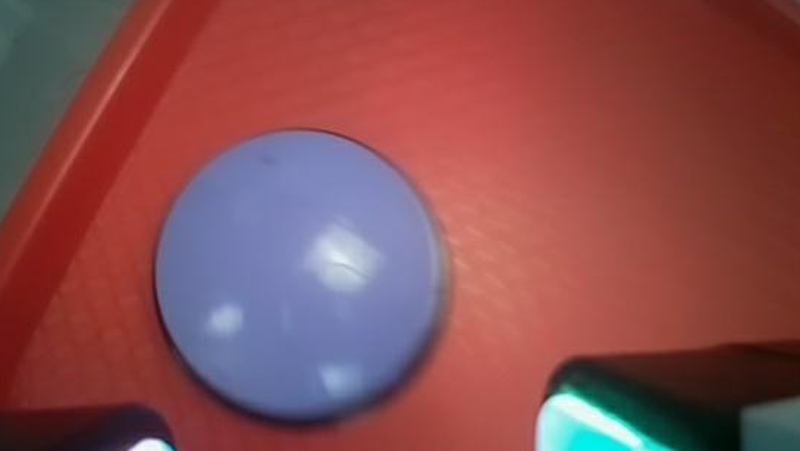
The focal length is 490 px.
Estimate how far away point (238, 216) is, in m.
0.119
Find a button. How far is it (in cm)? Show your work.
Location: (300, 272)
Opposite edges: (216, 157), (382, 395)
Span in the image = √((382 − 216)² + (395 − 157)²) = 290 px
Real span ≈ 7.3 cm
Distance from the camera = focal length × real span / span in the image = 490 × 7.3 / 290 = 12.3 cm
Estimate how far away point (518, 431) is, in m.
0.149
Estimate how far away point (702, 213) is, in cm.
16.6
